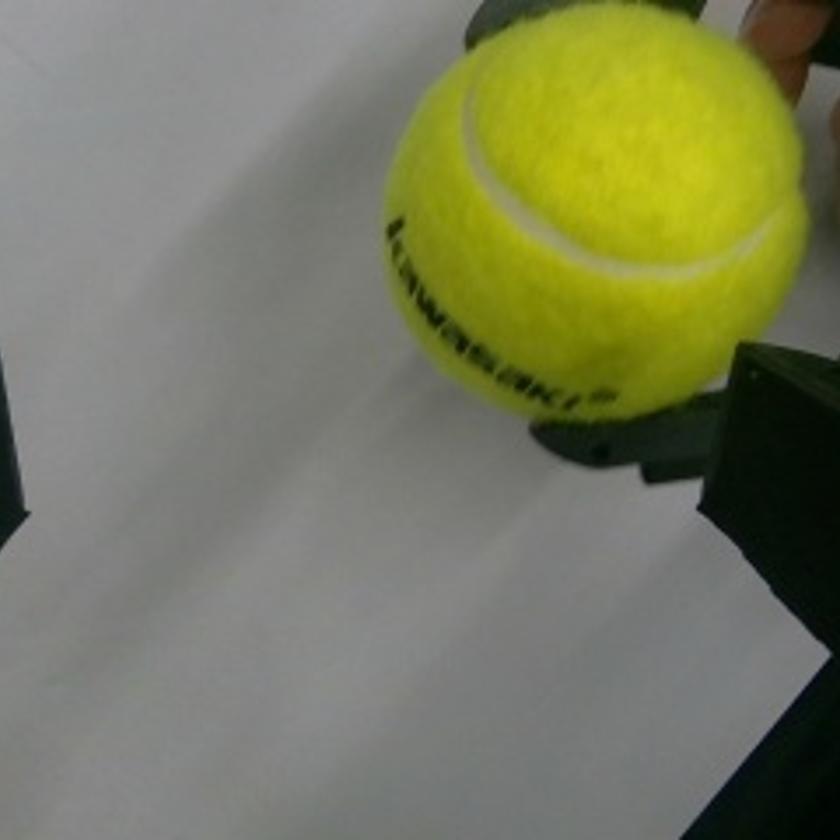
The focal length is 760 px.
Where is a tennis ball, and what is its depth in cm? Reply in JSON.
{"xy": [600, 211], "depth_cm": 10.0}
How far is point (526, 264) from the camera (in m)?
0.104
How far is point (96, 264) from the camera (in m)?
0.203
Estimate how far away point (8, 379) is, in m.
0.202
